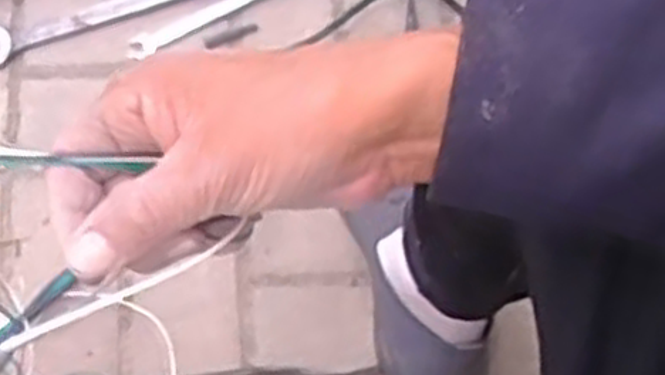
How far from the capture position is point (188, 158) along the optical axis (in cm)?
32.4

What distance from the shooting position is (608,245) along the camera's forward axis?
15.17 inches

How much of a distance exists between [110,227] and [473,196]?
13.4 centimetres

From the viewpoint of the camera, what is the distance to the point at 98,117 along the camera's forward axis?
341mm

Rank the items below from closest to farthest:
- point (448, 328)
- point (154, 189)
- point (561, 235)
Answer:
1. point (154, 189)
2. point (561, 235)
3. point (448, 328)

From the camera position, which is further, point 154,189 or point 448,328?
point 448,328

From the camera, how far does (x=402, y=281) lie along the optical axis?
0.74 m

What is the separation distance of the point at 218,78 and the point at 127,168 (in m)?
0.05

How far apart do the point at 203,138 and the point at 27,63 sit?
0.60m

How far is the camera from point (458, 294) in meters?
0.71

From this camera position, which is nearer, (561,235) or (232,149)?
(232,149)

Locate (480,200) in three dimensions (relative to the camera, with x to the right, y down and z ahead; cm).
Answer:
(5.4, 0.5, 37.6)

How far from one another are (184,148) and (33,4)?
643 mm

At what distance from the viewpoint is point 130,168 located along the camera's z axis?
0.35m

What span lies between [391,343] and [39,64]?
39.4cm

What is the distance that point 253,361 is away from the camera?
0.83 metres

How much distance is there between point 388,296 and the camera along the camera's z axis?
2.606 feet

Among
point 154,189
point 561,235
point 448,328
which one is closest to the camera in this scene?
point 154,189

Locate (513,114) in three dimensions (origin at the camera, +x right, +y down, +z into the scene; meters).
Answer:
(0.058, -0.024, 0.337)

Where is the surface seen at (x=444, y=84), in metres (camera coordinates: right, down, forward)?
(0.036, -0.033, 0.334)

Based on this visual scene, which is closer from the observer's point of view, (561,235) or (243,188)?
(243,188)

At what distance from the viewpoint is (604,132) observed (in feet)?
1.12

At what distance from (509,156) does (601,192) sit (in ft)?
0.12
